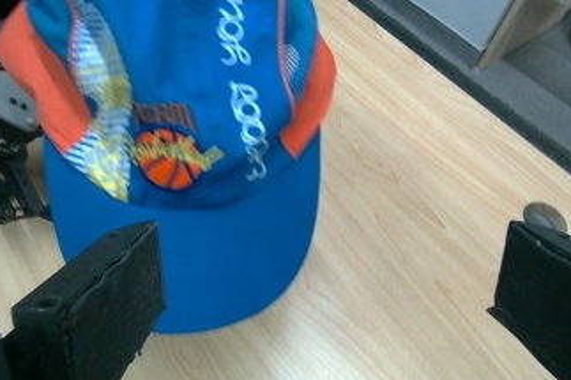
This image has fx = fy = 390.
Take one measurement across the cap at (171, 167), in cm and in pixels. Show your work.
Actual span ≈ 15.0 cm
Endpoints: (45, 167), (319, 167)
Span in the image = 319 − 45 = 274 px
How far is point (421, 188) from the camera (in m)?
0.43
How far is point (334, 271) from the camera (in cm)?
37.3
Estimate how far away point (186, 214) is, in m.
0.20
